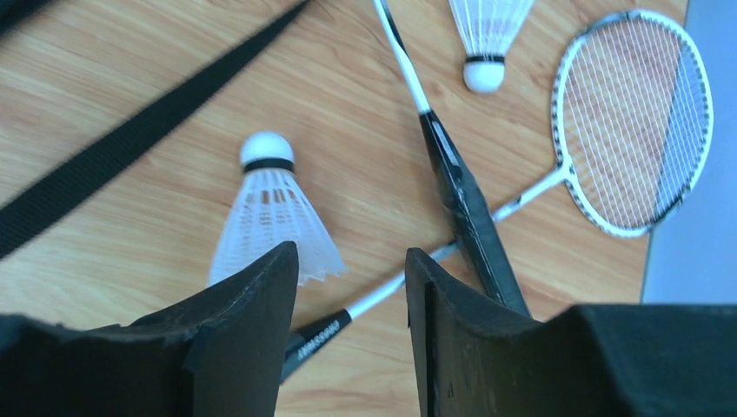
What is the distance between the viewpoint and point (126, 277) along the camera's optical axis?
17.5 centimetres

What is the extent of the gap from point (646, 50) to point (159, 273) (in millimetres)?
446

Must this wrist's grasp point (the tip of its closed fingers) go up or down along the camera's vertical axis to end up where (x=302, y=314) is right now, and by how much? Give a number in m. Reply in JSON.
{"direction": "down", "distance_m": 0.043}

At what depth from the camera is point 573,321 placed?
0.111 feet

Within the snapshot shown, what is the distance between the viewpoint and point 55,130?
166 mm

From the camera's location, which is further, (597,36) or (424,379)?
(597,36)

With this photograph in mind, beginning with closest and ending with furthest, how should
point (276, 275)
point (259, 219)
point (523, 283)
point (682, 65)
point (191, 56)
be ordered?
point (276, 275)
point (259, 219)
point (191, 56)
point (523, 283)
point (682, 65)

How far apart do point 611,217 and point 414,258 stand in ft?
0.924

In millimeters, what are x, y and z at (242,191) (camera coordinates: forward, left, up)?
(177, 58, 7)

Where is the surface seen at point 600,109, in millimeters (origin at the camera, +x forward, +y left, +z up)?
(321, -204, 84)

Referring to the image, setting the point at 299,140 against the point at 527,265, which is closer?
the point at 299,140

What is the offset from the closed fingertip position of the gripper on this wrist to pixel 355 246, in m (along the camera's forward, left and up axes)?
(0.075, -0.001, -0.006)

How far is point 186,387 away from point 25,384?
0.028 meters

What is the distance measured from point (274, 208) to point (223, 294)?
82mm

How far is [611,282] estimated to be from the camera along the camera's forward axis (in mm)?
324

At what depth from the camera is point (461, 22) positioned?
0.798ft

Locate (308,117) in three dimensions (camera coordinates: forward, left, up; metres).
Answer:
(0.215, 0.032, 0.051)

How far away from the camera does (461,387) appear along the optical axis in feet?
0.203

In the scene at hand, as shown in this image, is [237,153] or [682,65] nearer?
[237,153]

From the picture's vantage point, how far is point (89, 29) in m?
0.172

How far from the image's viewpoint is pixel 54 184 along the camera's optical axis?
0.163 meters

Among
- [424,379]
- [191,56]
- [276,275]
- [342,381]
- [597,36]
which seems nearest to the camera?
[424,379]

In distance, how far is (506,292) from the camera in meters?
0.227

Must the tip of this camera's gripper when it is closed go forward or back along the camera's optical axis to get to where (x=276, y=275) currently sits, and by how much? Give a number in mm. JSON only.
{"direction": "back", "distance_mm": 34}

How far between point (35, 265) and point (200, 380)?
5.95 inches

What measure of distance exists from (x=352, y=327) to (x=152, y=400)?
0.568ft

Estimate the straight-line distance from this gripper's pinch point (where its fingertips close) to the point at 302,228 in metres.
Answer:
0.034
